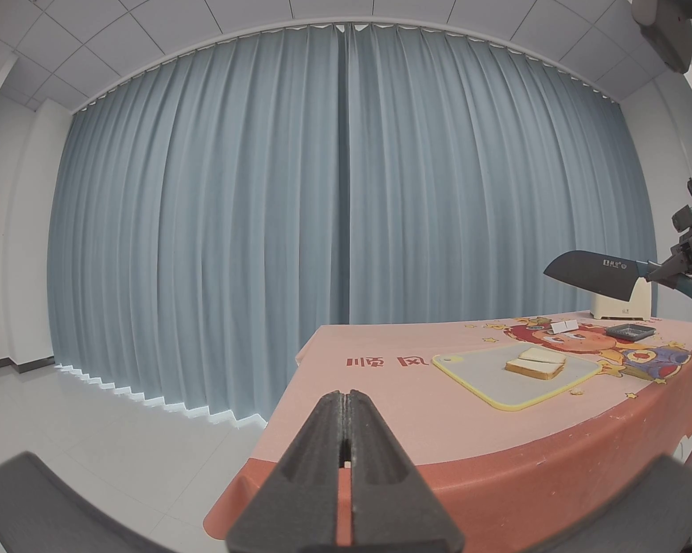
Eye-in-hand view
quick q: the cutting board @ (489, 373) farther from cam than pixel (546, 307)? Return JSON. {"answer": false}
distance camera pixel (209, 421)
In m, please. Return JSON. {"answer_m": 1.183}
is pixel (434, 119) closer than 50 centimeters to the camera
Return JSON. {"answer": false}
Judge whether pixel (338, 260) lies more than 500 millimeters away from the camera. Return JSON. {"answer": true}
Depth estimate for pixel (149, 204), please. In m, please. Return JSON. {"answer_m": 1.219}
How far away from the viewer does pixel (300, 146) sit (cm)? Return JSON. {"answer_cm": 118.8}
